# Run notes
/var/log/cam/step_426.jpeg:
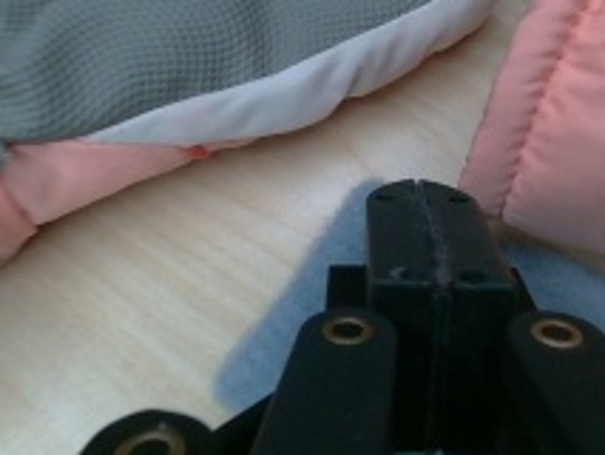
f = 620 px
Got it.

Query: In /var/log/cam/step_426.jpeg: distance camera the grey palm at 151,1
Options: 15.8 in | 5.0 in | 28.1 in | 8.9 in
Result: 5.0 in
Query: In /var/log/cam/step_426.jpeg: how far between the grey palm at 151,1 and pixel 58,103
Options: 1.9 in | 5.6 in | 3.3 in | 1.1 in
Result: 1.1 in
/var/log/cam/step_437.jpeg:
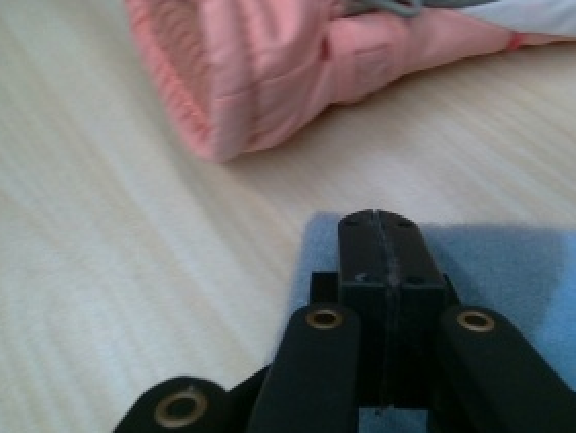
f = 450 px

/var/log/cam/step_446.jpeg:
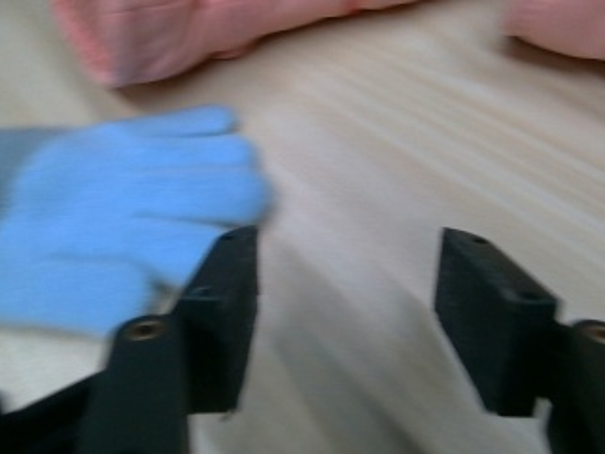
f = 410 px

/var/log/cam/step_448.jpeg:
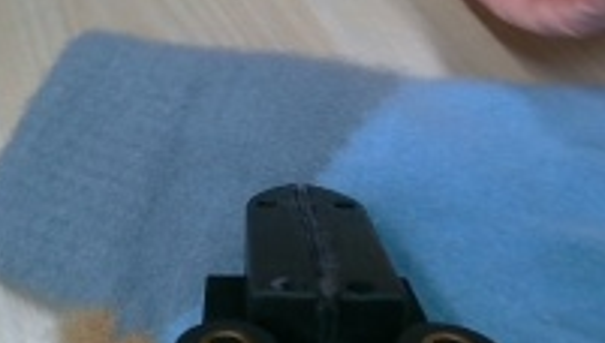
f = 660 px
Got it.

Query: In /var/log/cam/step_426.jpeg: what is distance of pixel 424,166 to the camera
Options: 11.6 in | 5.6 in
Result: 5.6 in
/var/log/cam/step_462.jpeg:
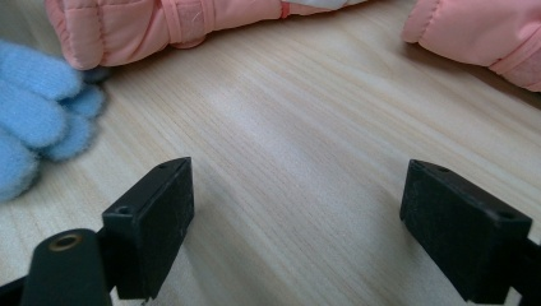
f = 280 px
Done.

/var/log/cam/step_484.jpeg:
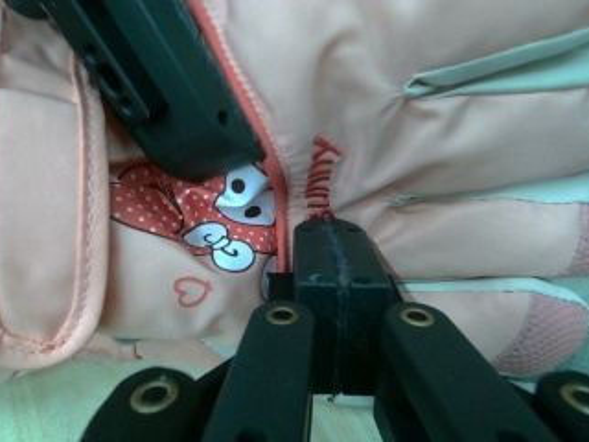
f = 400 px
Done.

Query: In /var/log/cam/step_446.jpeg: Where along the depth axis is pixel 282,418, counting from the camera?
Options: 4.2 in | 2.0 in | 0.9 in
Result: 4.2 in
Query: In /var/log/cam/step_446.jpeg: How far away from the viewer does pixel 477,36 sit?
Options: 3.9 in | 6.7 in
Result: 6.7 in
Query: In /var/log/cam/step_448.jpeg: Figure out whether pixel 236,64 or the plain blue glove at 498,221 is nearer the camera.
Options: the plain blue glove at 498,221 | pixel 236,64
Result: the plain blue glove at 498,221
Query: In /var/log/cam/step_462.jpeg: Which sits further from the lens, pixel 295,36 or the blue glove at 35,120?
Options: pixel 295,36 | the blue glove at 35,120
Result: pixel 295,36
